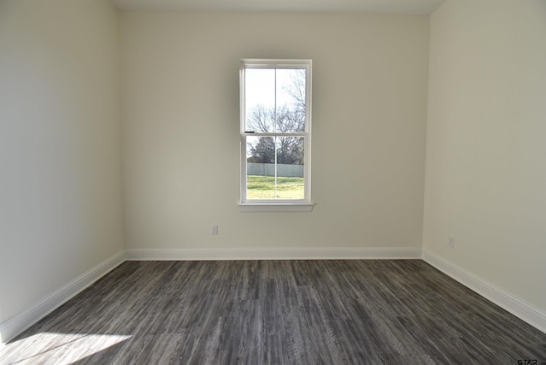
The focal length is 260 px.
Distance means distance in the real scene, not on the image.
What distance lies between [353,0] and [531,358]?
133 inches

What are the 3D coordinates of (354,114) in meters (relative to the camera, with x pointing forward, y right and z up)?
(3.16, 0.99, 0.83)

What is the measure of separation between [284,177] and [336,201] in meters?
0.70

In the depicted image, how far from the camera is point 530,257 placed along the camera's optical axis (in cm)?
201

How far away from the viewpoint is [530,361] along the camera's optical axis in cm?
158

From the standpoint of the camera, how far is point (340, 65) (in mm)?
3117

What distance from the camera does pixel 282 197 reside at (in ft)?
10.7

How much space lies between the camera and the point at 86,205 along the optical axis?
8.30ft

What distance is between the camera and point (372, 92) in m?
3.14

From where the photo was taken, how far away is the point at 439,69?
2973mm

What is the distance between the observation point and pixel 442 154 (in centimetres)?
295

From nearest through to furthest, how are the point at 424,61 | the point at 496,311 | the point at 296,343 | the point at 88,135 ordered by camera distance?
the point at 296,343
the point at 496,311
the point at 88,135
the point at 424,61

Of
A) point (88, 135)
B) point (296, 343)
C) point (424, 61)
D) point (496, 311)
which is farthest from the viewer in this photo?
point (424, 61)

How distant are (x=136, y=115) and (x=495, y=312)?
4.04m

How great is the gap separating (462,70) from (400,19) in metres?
1.00

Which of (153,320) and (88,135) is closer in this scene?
(153,320)

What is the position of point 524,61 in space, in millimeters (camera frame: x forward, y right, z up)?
(2059, 1994, 963)

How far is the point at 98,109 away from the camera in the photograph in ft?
8.88

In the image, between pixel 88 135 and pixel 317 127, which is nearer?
pixel 88 135

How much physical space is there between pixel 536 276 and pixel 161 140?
12.3ft

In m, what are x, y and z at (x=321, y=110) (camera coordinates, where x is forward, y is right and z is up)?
(3.16, 0.59, 0.87)

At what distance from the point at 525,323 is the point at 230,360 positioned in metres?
2.21

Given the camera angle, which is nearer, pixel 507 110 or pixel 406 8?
pixel 507 110
